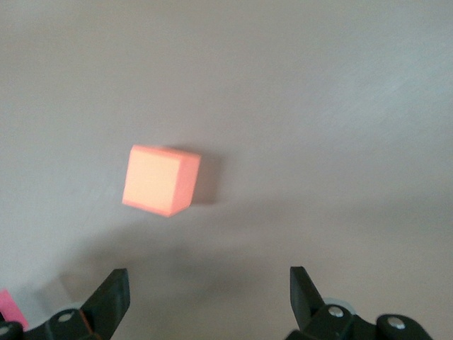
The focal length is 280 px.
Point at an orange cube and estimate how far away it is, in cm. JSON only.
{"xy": [161, 177], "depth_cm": 28.2}
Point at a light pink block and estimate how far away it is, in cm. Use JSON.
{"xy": [13, 315], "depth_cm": 41.5}
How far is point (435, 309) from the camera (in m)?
0.283
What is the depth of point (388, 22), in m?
0.280
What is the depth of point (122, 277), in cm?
14.1
